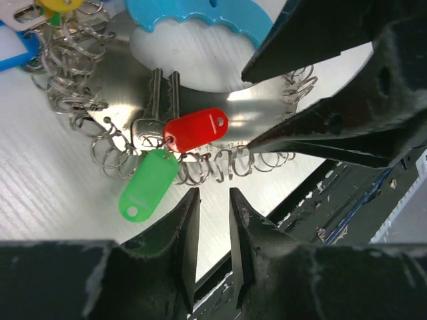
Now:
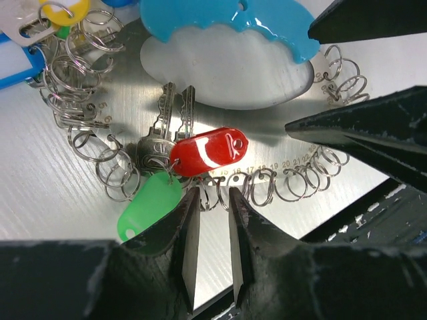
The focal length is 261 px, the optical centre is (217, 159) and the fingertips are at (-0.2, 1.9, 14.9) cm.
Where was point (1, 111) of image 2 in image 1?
out of view
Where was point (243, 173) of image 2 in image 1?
[226, 150]
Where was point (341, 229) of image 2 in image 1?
[307, 195]
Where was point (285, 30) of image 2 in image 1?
[247, 26]
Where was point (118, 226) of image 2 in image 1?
[119, 204]
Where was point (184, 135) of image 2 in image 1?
[172, 115]
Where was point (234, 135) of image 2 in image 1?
[216, 115]
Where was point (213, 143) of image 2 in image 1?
[199, 122]
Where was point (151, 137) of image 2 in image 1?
[145, 118]
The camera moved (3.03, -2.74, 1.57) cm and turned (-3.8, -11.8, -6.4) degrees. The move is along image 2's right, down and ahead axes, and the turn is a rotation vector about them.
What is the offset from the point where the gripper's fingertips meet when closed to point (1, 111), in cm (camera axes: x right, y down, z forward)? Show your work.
Match in image 1: out of view, so can't triangulate
Estimated depth ≈ 13.0 cm
Right of the camera = (x - centre x) * depth / focal length = (1 - 217) * 13.0 / 261 = -10.8 cm
Down from the camera = (y - centre y) * depth / focal length = (111 - 159) * 13.0 / 261 = -2.4 cm
From the fingertips = (right, down, depth) - fingertips = (-10.8, -2.4, 13.0) - (-0.2, 1.9, 14.9) = (-10.6, -4.3, -1.9) cm
Between the fingers? no
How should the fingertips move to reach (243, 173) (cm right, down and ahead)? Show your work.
Match in image 1: (226, 150)
Lens distortion: small
With the camera's turn undone = (226, 150) rotated by (3.8, 11.8, 6.4) degrees = (283, 136)
Shift in x = 283 - 243 = 40 px
Pixels from centre = 283 - 217 = 66 px
Depth = (focal length * move right - pixels from centre * move ahead) / shift = (261 * 3.03 - 66 * 1.57) / 40 = (790.83 - 103.62) / 40 = 687.21 / 40 = 17.2 cm
Right of the camera = (x - centre x) * depth / focal length = (243 - 217) * 17.2 / 261 = 1.7 cm
Down from the camera = (y - centre y) * depth / focal length = (173 - 159) * 17.2 / 261 = 0.9 cm
From the fingertips = (right, down, depth) - fingertips = (1.7, 0.9, 17.2) - (-0.2, 1.9, 14.9) = (1.9, -1.0, 2.3) cm
Between the fingers? no
